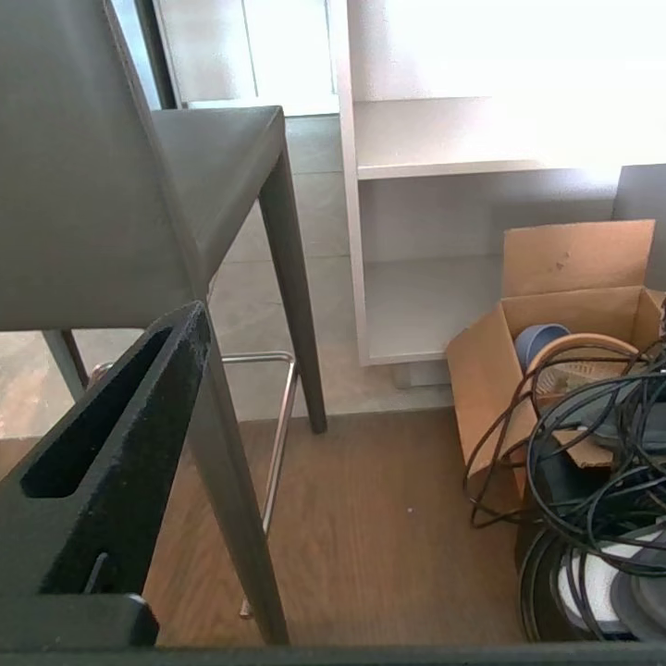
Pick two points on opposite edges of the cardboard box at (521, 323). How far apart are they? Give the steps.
Actual span ≈ 35.7 cm
Endpoints: (449, 370), (650, 241)
Span in the image = √((650 − 449)² + (370 − 241)²) = 239 px
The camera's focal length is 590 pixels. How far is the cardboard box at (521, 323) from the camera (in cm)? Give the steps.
Depth = focal length × actual span / span in the image = 590 × 35.7 / 239 = 88.1 cm
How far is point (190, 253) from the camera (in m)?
0.388
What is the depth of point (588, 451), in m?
0.602
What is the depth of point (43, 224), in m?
0.358
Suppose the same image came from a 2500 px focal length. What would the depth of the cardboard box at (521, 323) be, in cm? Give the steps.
Depth = focal length × actual span / span in the image = 2500 × 35.7 / 239 = 373.4 cm
